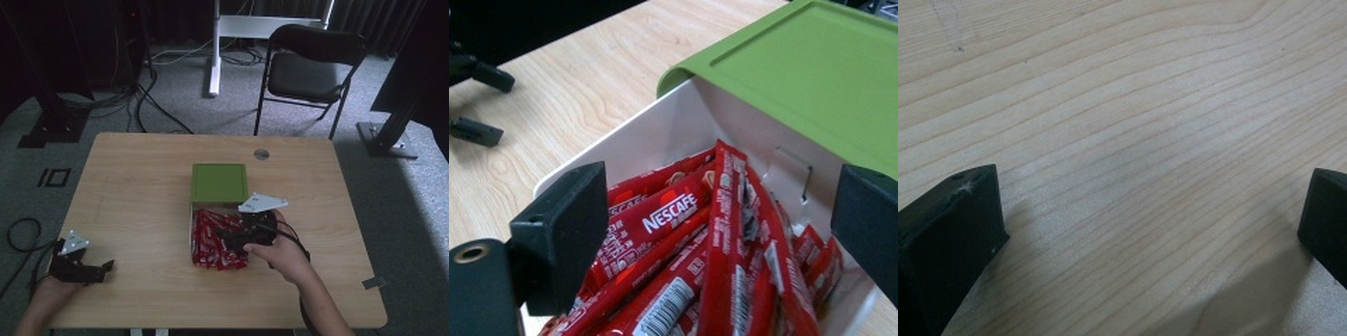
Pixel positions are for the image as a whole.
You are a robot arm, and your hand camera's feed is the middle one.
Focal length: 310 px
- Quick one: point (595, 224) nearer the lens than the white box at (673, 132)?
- Yes.
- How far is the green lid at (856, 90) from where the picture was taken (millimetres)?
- ~149 mm.
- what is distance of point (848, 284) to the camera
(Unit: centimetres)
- ~17.7 cm.
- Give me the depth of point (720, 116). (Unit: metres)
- ~0.212 m.
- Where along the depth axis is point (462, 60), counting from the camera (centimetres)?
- ~35.4 cm.
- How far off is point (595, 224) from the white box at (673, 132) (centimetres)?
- ~11.6 cm.
